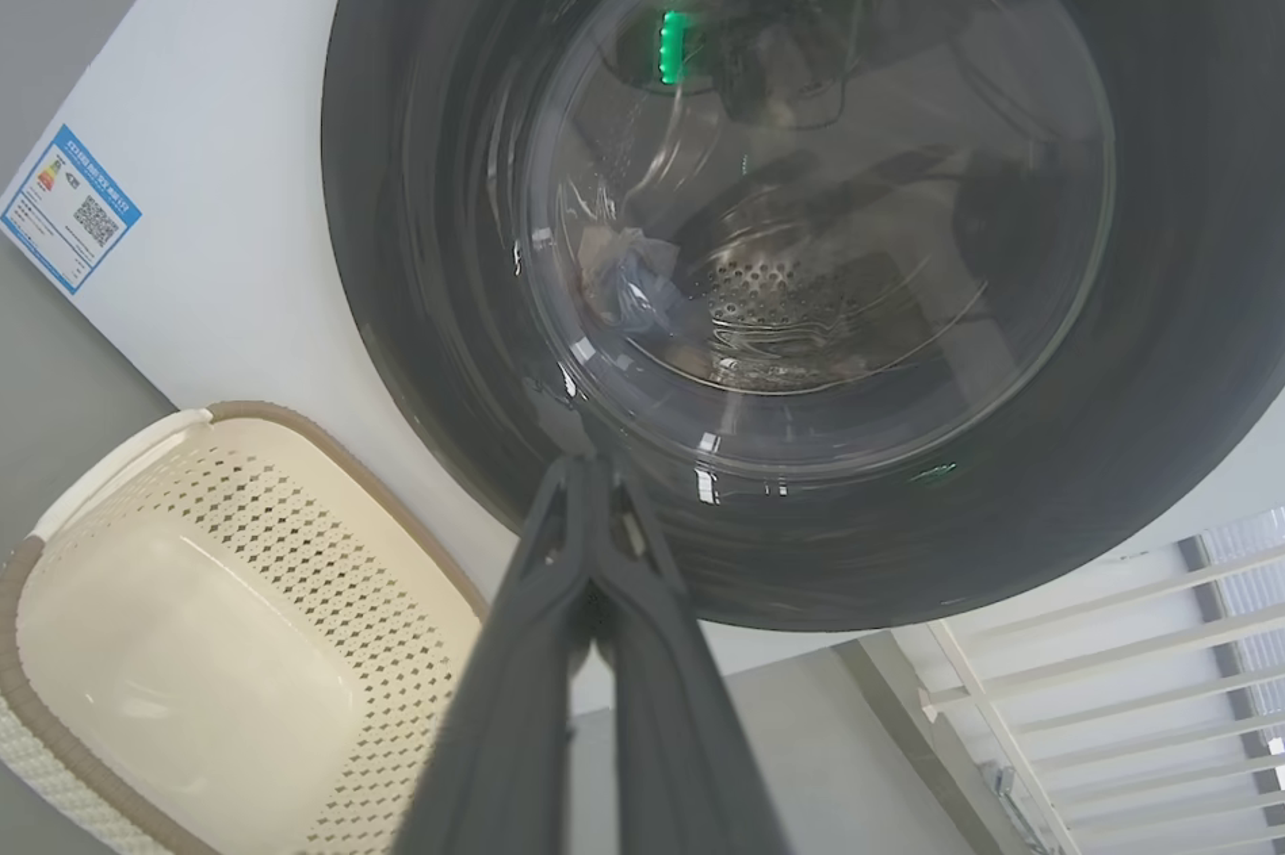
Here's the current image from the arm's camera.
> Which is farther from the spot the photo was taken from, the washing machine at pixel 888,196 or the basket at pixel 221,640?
basket
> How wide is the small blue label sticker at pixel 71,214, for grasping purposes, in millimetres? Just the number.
77
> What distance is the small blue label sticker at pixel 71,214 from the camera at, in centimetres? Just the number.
46
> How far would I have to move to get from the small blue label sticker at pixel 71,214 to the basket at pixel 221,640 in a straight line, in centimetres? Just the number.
33
